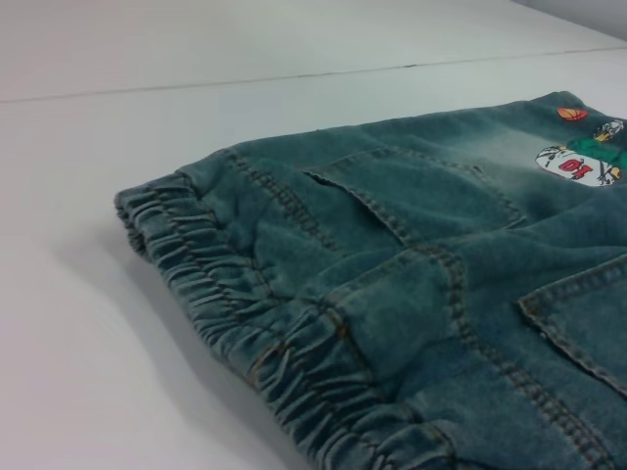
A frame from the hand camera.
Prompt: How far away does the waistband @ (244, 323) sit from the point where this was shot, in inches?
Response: Depth: 10.6 inches.

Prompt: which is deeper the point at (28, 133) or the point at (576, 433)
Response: It's the point at (28, 133).

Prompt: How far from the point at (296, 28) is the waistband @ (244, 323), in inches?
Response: Roughly 21.5 inches.

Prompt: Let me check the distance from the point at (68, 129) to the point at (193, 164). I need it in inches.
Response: It comes to 4.7 inches.

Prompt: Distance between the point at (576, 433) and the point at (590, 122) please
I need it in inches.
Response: Best guess: 15.9 inches.

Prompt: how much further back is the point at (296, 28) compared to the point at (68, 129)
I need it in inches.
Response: 12.2 inches.

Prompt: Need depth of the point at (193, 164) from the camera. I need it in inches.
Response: Estimated at 14.2 inches.

